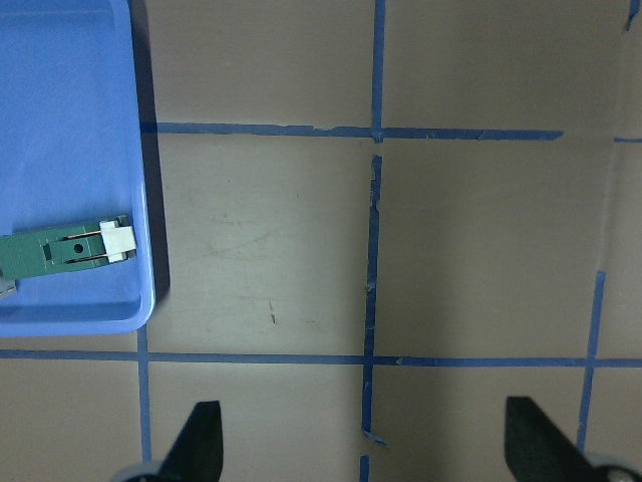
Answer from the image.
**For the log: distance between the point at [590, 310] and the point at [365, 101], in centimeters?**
32.3cm

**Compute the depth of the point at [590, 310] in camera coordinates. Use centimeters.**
49.4cm

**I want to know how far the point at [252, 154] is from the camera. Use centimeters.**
46.4cm

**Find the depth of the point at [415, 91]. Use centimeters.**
45.6cm

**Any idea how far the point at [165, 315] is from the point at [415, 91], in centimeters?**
34.3cm

